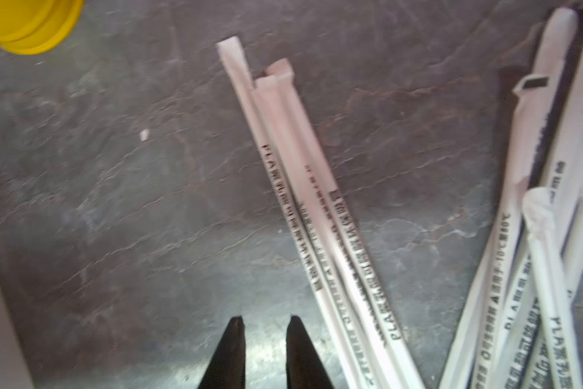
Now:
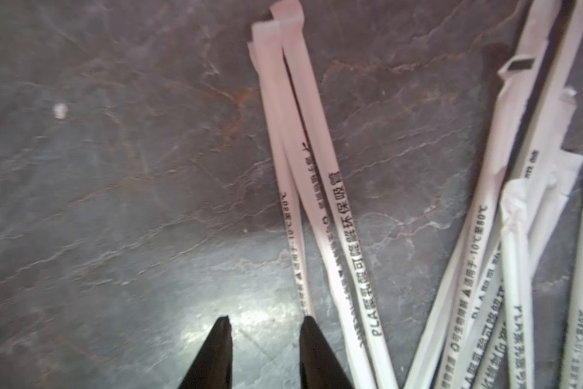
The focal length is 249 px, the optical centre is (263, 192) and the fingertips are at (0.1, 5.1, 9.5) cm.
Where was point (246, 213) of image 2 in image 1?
[280, 215]
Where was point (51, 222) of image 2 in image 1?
[132, 218]
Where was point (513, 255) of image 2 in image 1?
[542, 263]
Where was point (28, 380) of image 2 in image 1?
[104, 346]
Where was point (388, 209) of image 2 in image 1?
[411, 216]
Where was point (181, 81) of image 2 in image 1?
[232, 110]
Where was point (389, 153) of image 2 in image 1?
[410, 166]
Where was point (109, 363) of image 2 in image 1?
[165, 339]
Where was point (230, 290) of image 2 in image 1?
[266, 283]
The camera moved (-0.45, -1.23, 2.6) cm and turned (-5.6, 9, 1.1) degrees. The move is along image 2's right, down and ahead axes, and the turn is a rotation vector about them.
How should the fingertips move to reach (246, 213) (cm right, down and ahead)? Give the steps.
In image 1: (280, 215)
Lens distortion: small
With the camera's turn undone = (280, 215) rotated by (5.6, -9, -1.1) degrees = (241, 191)
Parallax in y = 191 - 213 = -22 px
Pixels from centre = 191 - 192 = -1 px
Depth = (focal length × move down - pixels from centre × move ahead) / parallax = (249 × (-1.23) - (-1) × 2.6) / (-22) = (-306.27 - (-2.6)) / (-22) = -303.67 / (-22) = 13.8 cm
Right of the camera = (x - centre x) × depth / focal length = (246 - 263) × 13.8 / 249 = -0.9 cm
Down from the camera = (y - centre y) × depth / focal length = (213 - 192) × 13.8 / 249 = 1.2 cm
From the fingertips = (right, down, depth) - fingertips = (-0.9, 1.2, 13.8) - (0.1, 5.1, 9.5) = (-1.0, -3.9, 4.3) cm
Is that point where the fingertips would close? no
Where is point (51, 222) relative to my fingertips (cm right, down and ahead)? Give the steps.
In image 1: (132, 218)
Lens distortion: small
With the camera's turn undone = (132, 218) rotated by (5.6, -9, -1.1) degrees = (78, 198)
Parallax in x = 78 - 51 = 27 px
Pixels from centre = 78 - 263 = -185 px
Depth = (focal length × move right - pixels from centre × move ahead) / parallax = (249 × (-0.45) - (-185) × 2.6) / 27 = (-112.05 - (-481)) / 27 = 368.95 / 27 = 13.7 cm
Right of the camera = (x - centre x) × depth / focal length = (51 - 263) × 13.7 / 249 = -11.7 cm
Down from the camera = (y - centre y) × depth / focal length = (222 - 192) × 13.7 / 249 = 1.7 cm
From the fingertips = (right, down, depth) - fingertips = (-11.7, 1.7, 13.7) - (0.1, 5.1, 9.5) = (-11.8, -3.4, 4.2) cm
Is that point where the fingertips would close? no
